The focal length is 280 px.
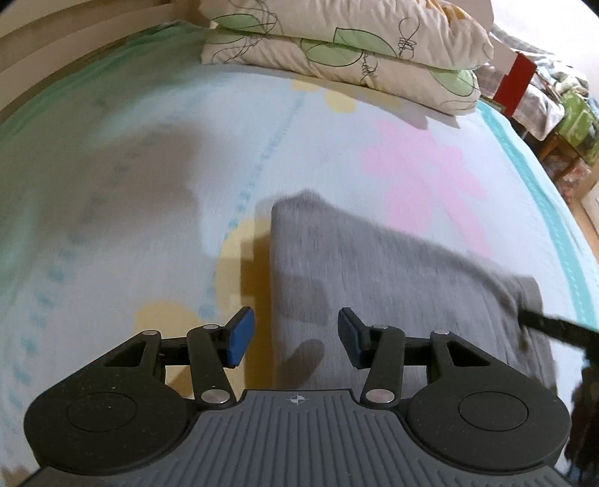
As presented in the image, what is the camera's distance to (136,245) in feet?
0.691

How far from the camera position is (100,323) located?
0.167m

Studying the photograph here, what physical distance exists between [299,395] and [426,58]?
22.09 inches

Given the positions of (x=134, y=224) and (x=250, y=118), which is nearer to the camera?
(x=134, y=224)

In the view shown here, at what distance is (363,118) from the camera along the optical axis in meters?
0.420

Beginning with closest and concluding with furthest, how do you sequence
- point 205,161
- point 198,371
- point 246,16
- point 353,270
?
point 198,371, point 353,270, point 205,161, point 246,16

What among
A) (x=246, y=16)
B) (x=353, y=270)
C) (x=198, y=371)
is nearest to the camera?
(x=198, y=371)

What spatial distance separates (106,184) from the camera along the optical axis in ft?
0.803

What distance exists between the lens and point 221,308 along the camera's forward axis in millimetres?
195

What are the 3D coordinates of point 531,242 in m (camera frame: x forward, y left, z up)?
(0.328, -0.377, 0.014)

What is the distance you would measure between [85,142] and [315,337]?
0.392 m

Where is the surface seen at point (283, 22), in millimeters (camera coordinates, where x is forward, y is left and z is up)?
(385, 26, 426)

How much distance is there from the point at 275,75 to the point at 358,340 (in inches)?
21.16

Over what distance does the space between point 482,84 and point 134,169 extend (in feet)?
3.869

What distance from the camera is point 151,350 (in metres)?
0.078

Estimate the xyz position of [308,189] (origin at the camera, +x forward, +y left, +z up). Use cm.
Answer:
(29.4, -1.2, 6.6)

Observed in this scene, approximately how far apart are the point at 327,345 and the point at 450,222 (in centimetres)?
25.3

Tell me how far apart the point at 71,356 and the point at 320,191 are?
286 mm

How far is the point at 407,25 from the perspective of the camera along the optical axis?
1.146 feet

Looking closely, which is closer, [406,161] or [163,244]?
[163,244]

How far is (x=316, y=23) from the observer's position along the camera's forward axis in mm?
380

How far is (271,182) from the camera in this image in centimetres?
28.5

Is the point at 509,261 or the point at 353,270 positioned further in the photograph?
the point at 509,261
